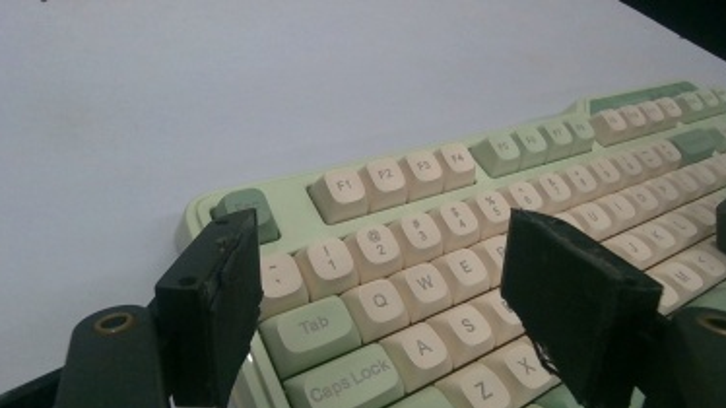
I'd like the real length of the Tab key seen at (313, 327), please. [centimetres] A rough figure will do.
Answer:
3
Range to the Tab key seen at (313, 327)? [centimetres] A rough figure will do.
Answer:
12
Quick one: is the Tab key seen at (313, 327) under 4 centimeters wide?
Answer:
yep
